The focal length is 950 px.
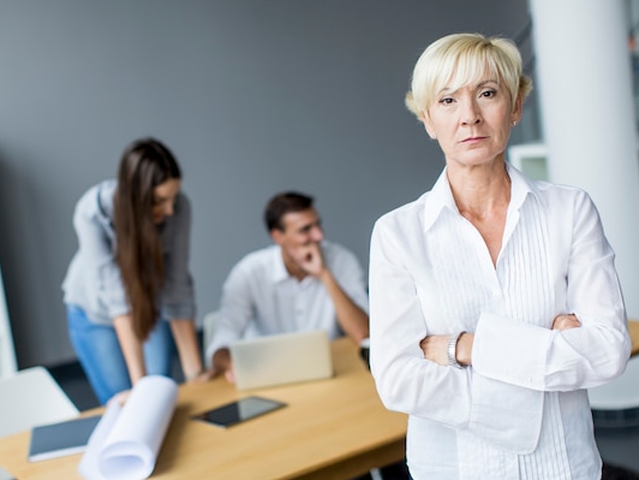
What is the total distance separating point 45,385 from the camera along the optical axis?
3472 millimetres

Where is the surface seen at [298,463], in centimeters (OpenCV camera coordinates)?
(-5, 58, 246)

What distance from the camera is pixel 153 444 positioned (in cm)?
255

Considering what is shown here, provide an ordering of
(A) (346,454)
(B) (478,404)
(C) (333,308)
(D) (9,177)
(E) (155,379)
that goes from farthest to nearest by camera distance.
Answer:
(D) (9,177)
(C) (333,308)
(E) (155,379)
(A) (346,454)
(B) (478,404)

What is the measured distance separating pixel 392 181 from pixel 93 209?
564 cm

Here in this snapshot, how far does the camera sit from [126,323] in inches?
141

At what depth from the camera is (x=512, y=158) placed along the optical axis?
539 centimetres

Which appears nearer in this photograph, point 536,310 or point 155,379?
point 536,310

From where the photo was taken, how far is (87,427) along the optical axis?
9.62ft

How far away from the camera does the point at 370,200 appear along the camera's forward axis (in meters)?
8.78

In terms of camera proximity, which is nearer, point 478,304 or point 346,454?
point 478,304

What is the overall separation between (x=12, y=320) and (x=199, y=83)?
7.83ft

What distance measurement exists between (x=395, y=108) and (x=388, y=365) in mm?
7304

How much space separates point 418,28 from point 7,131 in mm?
4071

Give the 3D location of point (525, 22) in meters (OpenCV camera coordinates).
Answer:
(2.14, -2.26, 9.91)

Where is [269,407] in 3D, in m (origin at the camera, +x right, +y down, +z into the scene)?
(-0.16, 0.53, 2.99)

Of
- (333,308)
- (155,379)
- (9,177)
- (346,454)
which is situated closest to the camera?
(346,454)

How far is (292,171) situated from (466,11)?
267 cm

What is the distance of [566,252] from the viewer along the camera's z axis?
1779 millimetres

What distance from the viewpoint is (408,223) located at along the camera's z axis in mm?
1820

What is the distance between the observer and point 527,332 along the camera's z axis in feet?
5.59

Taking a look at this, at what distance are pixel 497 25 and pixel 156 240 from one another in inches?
276

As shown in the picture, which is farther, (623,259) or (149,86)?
(149,86)
